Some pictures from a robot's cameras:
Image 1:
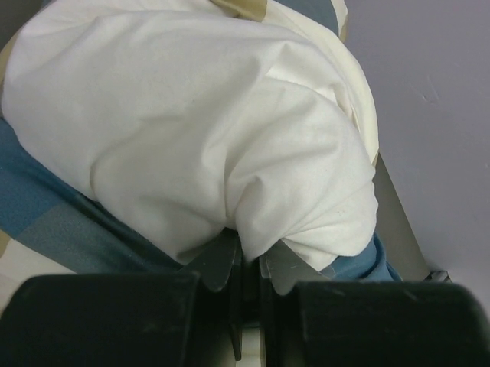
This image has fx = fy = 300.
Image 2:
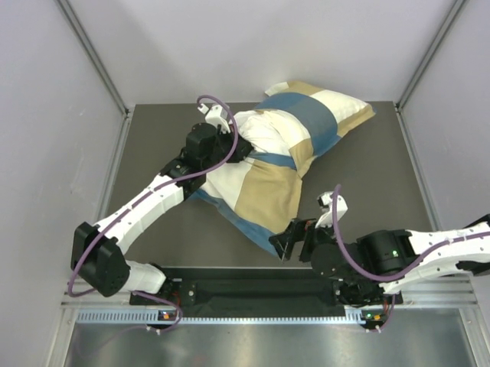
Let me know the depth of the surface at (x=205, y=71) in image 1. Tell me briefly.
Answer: Estimated at 0.113 metres.
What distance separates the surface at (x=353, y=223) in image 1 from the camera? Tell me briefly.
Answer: I'd estimate 0.131 metres.
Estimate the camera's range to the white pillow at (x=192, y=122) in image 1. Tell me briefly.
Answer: It's about 0.113 metres away.
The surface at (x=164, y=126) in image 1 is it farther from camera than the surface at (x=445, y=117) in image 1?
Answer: No.
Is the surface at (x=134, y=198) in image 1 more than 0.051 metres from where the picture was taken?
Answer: Yes.
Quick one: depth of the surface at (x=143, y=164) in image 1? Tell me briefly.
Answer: I'd estimate 0.119 metres.
